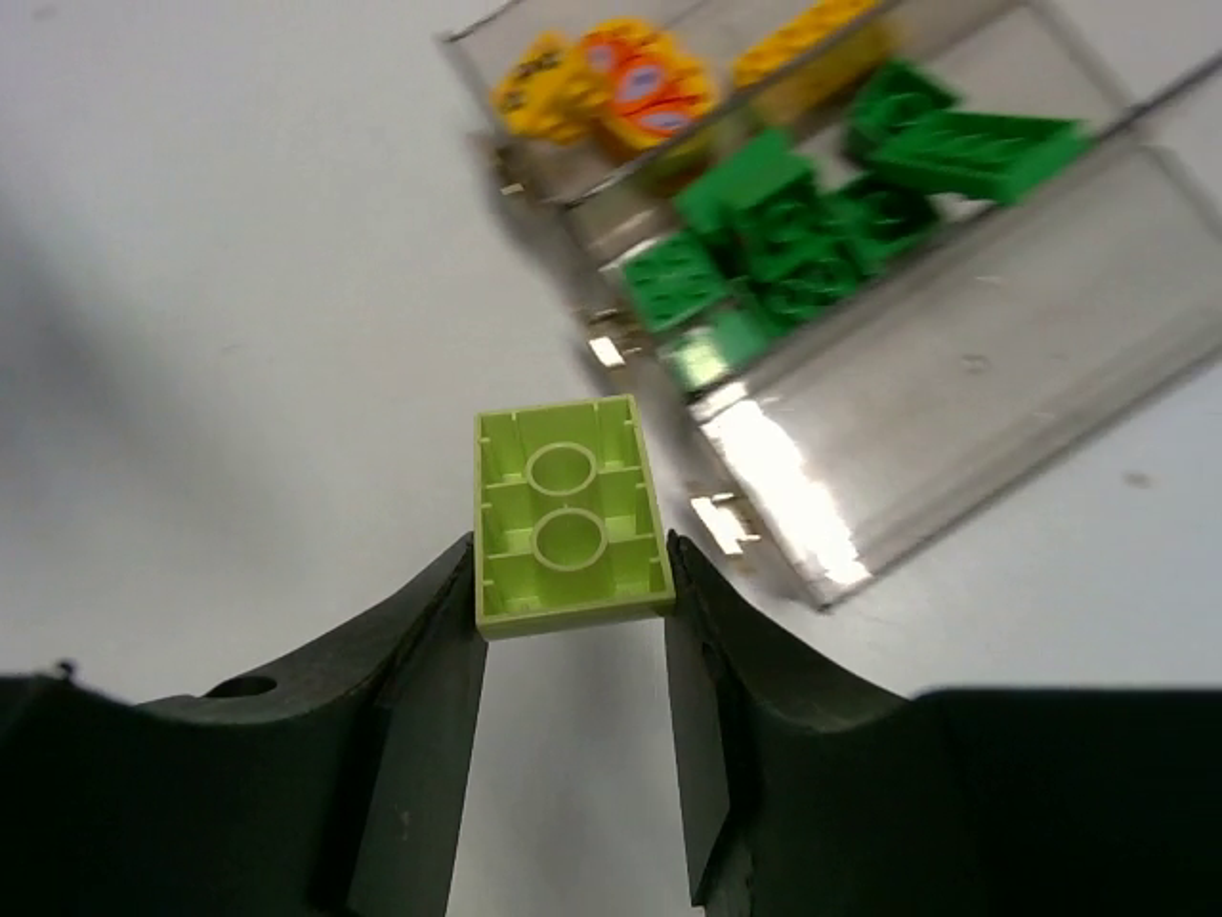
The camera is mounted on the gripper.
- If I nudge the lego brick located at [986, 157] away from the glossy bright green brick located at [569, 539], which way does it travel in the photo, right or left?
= right
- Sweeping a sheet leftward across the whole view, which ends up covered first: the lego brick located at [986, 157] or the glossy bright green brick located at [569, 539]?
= the lego brick
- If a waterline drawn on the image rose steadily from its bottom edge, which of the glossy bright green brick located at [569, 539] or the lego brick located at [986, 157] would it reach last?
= the lego brick
